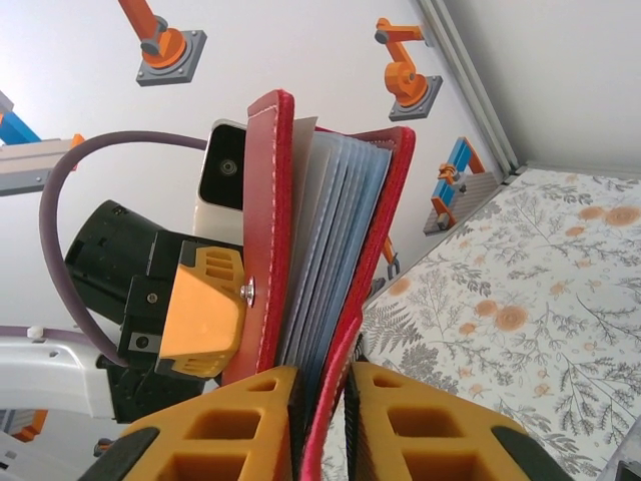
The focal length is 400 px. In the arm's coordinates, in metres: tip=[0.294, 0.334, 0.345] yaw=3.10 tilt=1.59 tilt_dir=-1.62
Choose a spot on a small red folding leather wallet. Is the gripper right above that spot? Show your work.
Small red folding leather wallet: pixel (270, 125)
Where the gripper would land: (324, 383)
Error right in the image ≈ 0.022 m, after correcting for the viewing angle (in raw pixels, the point is left of the landing spot)
Error up in the image ≈ 0.014 m
Image right, in the arm's axes = (cos(yaw), sin(yaw)) = (cos(3.10), sin(3.10)) = (-0.999, 0.042)
Image up, in the arm's axes = (-sin(yaw), cos(yaw)) = (-0.042, -0.999)
Move = error right × image right + error up × image up = 0.022 × (-0.999, 0.042) + 0.014 × (-0.042, -0.999) = (-0.023, -0.013) m
Target = tip + move = (0.294, 0.334) + (-0.023, -0.013) = (0.271, 0.321) m
Distance to move = √((-0.023)² + (-0.013)²) = 0.026 m
Lined up (within 0.02 m)? 0.026 ≥ 0.02, so no
